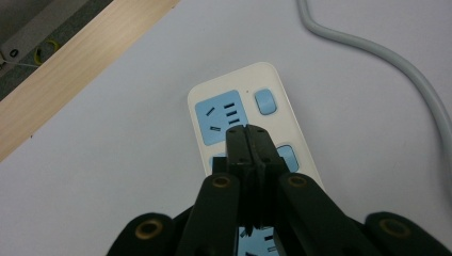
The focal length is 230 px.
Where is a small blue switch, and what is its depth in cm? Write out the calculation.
Pixel: (264, 96)
Endpoints: (261, 89), (270, 113)
Apparent size = sqrt((270 - 261)**2 + (113 - 89)**2) = 26 px
True size ~ 1.9 cm
Depth = focal length * true size / apparent size = 230 * 1.9 / 26 = 16.8 cm
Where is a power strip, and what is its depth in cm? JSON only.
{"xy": [242, 98], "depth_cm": 16.8}
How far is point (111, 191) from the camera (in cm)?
20.4
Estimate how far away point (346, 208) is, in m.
0.164
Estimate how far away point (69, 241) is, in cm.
20.1
